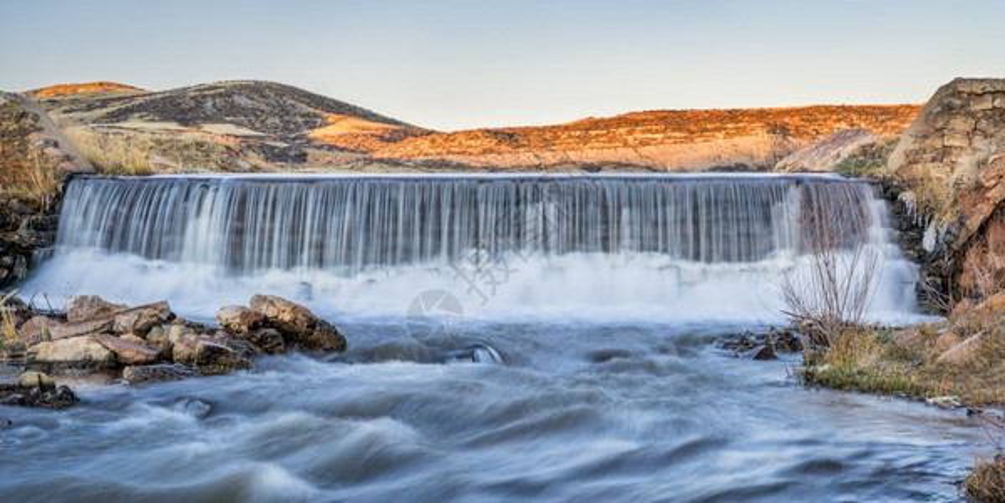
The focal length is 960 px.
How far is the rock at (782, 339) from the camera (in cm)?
949.2
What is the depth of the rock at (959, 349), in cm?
740.6
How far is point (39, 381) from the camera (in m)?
7.38
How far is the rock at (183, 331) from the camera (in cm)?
871.9
